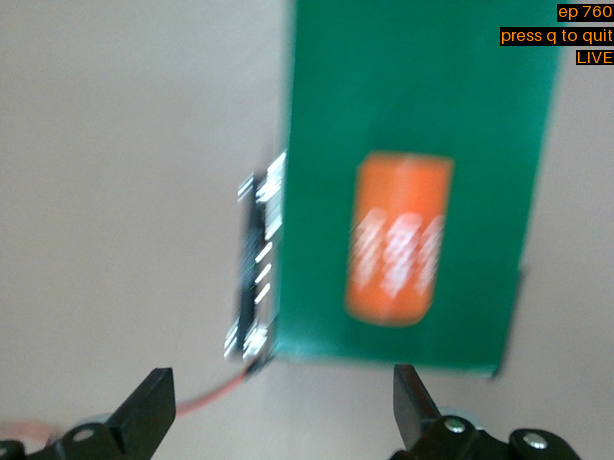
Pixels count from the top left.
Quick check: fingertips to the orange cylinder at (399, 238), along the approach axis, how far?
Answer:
2.1 in.
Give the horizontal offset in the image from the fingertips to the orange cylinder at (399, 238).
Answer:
2.4 in to the right.
